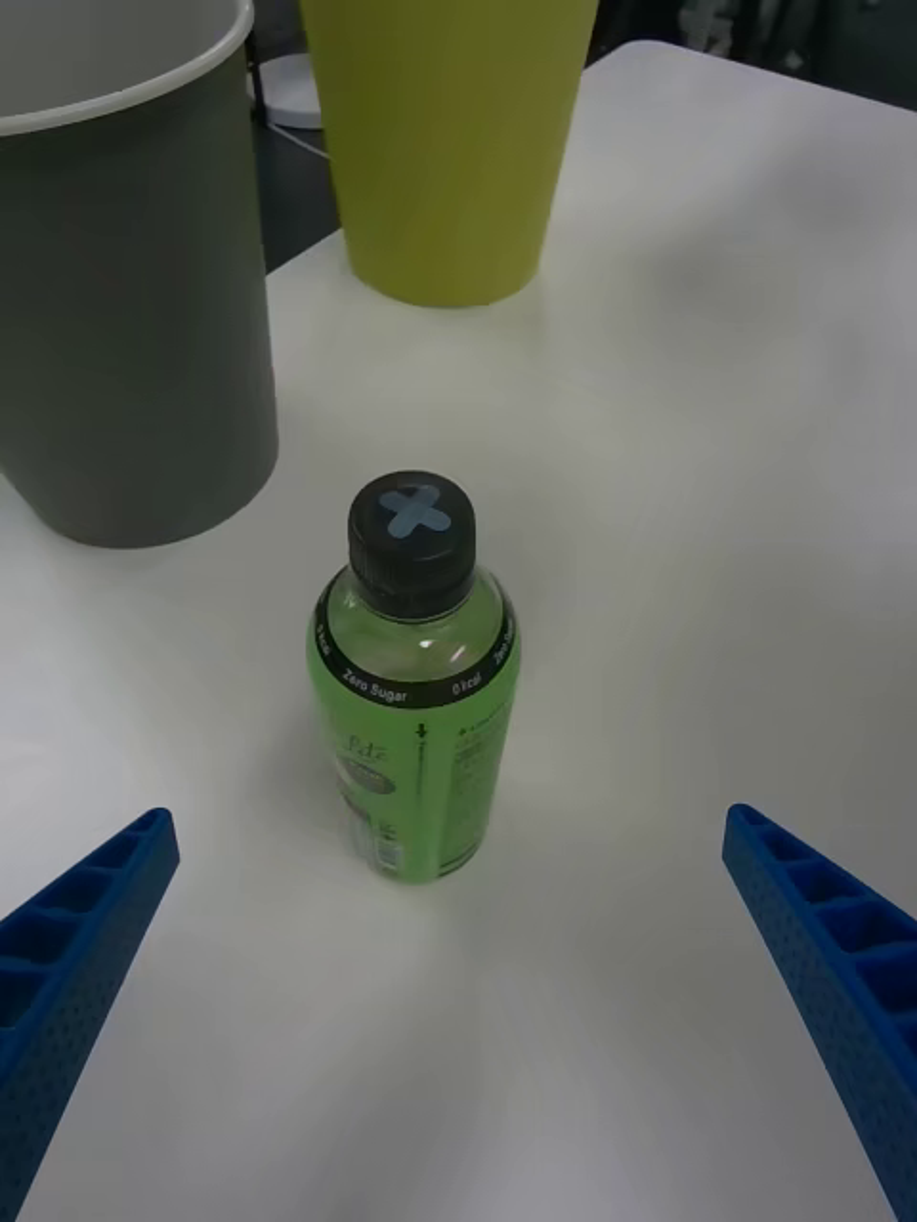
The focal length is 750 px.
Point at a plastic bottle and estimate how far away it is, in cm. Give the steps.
Location: (409, 726)
Edges: (319, 701), (518, 649)
Size in pixels = √((518 − 319)² + (701 − 649)²) = 206 px
Actual size ≈ 5.8 cm
Distance = focal length × actual size ÷ size in pixels = 750 × 5.8 ÷ 206 = 21.1 cm
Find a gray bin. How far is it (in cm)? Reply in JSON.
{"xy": [125, 308], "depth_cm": 31.1}
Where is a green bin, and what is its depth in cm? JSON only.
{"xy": [449, 134], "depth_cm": 46.0}
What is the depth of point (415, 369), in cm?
52.9
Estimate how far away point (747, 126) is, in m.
0.771
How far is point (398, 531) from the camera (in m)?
0.171
